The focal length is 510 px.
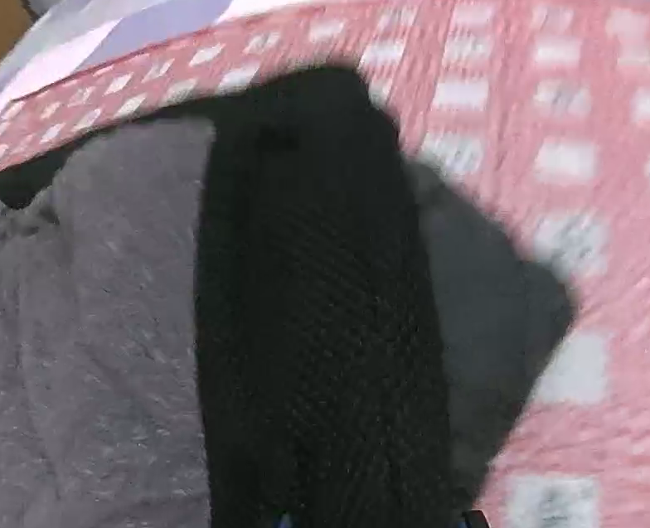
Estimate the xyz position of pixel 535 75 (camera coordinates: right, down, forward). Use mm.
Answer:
(156, -156, 362)

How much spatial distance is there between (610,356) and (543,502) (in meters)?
0.081

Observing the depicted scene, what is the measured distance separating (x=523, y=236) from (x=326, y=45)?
31.7 cm

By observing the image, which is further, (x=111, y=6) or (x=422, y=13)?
(x=111, y=6)

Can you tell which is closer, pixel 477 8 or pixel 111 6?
pixel 477 8

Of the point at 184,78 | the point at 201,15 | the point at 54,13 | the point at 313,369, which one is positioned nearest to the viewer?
the point at 313,369

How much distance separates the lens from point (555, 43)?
39.0cm

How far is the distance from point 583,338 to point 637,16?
1.341 ft

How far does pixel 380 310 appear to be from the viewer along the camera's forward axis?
0.526 ft

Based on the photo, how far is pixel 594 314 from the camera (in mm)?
227

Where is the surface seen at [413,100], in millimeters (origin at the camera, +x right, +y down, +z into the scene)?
(63, -126, 374)

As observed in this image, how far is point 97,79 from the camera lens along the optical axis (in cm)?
66.3

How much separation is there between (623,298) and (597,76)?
0.217 meters

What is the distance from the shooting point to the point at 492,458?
0.618 ft

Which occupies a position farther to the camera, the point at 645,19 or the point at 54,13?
the point at 54,13

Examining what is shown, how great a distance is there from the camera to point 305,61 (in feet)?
1.541

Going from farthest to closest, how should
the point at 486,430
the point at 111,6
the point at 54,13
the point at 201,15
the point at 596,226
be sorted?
the point at 54,13 > the point at 111,6 > the point at 201,15 > the point at 596,226 > the point at 486,430

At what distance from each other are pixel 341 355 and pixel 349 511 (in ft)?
0.153

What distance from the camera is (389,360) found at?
0.493ft

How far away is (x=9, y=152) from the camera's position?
63.6 centimetres

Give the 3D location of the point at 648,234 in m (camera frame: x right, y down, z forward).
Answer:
(0.180, -0.026, 0.250)

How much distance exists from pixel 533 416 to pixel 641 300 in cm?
9.1

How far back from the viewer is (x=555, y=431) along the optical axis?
0.195 m
